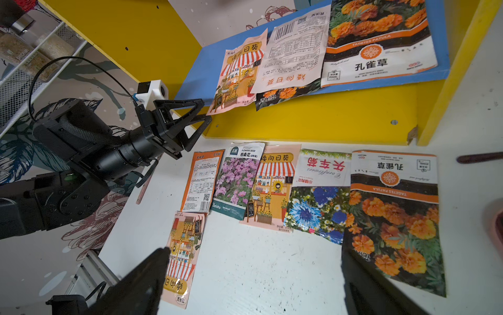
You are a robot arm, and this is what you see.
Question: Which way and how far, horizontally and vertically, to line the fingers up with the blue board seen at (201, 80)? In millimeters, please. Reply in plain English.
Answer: The gripper is lined up with the blue board seen at (201, 80) once it moves 126 millimetres to the left and 49 millimetres up.

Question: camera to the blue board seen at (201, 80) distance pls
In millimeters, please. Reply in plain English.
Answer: From the viewpoint of this photo, the blue board seen at (201, 80) is 427 millimetres away.

